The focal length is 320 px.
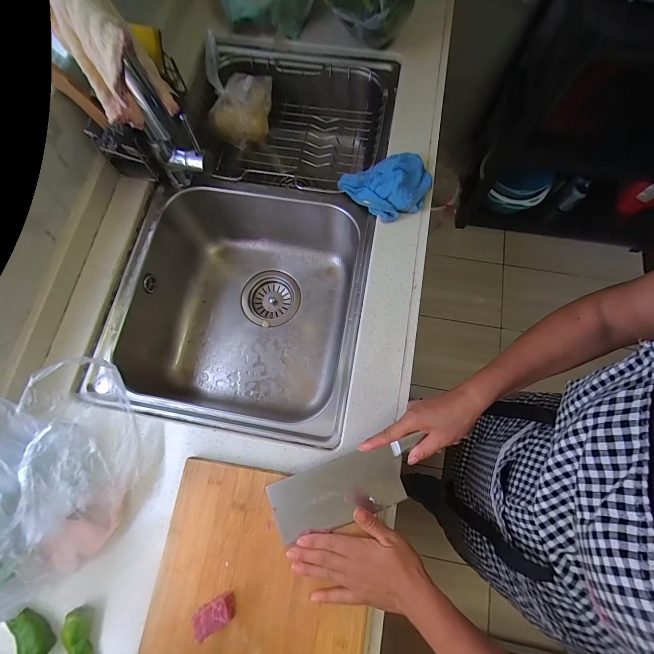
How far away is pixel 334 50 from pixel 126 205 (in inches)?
25.02

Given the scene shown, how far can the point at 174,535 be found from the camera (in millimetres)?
432

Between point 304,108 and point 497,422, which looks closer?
point 497,422

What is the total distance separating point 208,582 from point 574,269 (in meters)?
1.835

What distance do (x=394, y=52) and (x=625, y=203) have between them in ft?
4.304

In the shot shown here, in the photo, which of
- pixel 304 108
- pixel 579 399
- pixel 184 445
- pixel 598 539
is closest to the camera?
pixel 598 539

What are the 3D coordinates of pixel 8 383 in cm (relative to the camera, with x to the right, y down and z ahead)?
(-48.4, 8.5, 48.2)

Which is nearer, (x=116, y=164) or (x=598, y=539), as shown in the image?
(x=598, y=539)

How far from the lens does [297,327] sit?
750 mm

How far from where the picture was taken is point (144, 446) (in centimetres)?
48.3

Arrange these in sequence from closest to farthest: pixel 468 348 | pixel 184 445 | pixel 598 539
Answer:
pixel 598 539 < pixel 184 445 < pixel 468 348

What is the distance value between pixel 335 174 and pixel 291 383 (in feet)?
1.598

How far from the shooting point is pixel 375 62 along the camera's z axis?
2.677 feet

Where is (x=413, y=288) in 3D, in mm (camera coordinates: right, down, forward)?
(146, -66, 536)

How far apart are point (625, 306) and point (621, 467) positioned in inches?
7.57

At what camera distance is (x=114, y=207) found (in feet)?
1.972

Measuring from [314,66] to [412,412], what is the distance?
2.906 ft

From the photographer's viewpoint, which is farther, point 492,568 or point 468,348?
point 468,348

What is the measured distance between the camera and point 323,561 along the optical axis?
1.326ft

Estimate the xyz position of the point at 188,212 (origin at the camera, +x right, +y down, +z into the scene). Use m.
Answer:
(-0.297, -0.244, 0.678)

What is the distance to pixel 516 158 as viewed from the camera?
3.697ft

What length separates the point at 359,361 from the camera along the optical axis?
508 mm

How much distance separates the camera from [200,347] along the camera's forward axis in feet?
2.429
